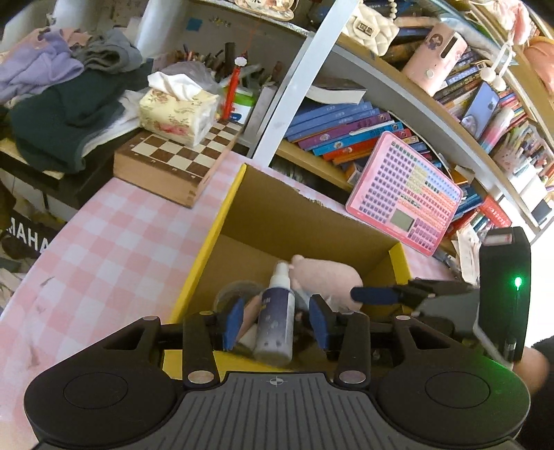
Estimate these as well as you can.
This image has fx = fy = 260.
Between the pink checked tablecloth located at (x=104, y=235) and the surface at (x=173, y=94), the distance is twenty-four centimetres.
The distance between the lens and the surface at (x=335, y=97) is forty-seven centimetres.
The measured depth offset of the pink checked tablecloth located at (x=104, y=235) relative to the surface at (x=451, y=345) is twenty centimetres.
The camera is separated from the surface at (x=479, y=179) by seventy-four centimetres.
